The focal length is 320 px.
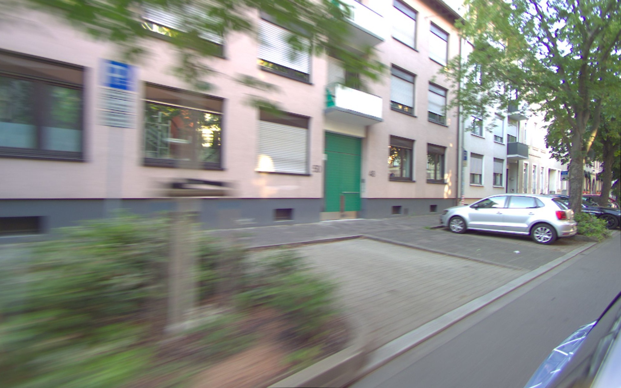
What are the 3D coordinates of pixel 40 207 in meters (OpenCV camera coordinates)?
(-5.32, 0.33, 6.43)

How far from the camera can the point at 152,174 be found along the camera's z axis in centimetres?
774

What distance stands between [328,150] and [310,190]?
6.04 ft

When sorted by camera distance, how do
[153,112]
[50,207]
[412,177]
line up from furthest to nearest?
[412,177] → [153,112] → [50,207]

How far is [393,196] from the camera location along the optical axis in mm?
14168

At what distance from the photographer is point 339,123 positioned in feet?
39.6

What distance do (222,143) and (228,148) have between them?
0.73 feet

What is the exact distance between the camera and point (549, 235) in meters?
9.30

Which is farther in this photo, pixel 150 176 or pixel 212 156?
pixel 212 156

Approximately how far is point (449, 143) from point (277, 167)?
11.4 m

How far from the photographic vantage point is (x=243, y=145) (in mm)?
9318

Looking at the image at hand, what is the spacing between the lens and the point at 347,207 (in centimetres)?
1266

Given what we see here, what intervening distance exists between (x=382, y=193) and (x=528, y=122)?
21250 mm

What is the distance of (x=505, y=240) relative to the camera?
9216 millimetres

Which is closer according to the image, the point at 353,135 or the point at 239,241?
the point at 239,241

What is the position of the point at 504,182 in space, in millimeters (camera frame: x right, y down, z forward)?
(14187, -535, 23051)

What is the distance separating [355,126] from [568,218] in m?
7.32

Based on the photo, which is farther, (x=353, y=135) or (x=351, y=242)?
(x=353, y=135)

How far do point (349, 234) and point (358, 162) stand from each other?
4756 mm

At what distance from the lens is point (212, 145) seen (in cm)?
938

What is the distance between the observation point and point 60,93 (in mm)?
6743

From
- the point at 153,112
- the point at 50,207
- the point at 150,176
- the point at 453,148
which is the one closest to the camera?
the point at 50,207

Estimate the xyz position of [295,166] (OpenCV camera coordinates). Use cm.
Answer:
(-38, -79, 1076)
